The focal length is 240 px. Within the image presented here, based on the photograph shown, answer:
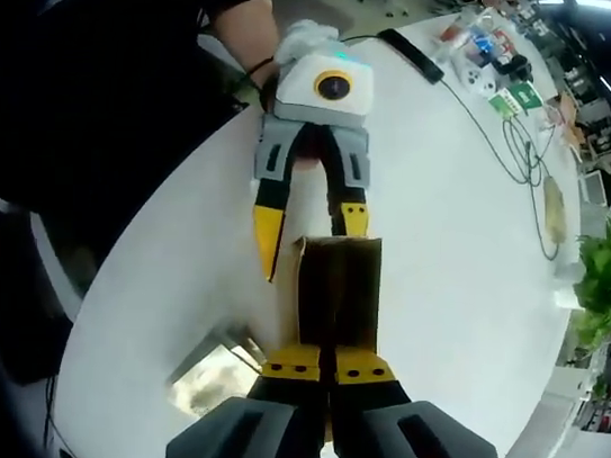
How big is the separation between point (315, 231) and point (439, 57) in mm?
522

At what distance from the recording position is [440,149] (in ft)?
1.135

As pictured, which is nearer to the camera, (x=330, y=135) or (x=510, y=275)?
(x=330, y=135)

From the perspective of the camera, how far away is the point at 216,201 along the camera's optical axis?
9.98 inches

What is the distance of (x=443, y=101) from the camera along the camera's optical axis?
37.5 cm

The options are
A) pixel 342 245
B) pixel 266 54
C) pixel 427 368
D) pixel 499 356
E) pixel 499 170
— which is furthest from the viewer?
pixel 499 170

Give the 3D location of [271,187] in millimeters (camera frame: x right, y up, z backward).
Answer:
(-24, 29, -166)

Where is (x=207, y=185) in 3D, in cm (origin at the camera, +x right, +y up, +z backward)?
(-11.2, 4.9, -25.3)

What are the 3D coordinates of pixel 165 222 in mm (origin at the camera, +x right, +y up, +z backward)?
(-158, 7, -237)

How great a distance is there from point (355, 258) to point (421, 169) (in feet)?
0.933

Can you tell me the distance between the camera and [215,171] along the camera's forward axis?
258 millimetres

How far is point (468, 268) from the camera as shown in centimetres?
32.4

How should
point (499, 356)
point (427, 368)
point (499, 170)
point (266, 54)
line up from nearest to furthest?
1. point (266, 54)
2. point (427, 368)
3. point (499, 356)
4. point (499, 170)

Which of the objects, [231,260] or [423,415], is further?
[231,260]

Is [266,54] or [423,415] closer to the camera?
[423,415]

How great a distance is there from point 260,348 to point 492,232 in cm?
43.6

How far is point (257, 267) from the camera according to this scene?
9.98 inches

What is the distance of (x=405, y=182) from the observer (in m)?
0.315

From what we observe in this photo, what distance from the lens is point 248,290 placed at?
24.7 centimetres

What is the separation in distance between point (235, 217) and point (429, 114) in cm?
36.9

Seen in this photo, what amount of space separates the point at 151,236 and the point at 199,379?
16.1cm

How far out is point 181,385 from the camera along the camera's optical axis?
19.0 centimetres

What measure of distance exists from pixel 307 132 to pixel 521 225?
0.541 meters
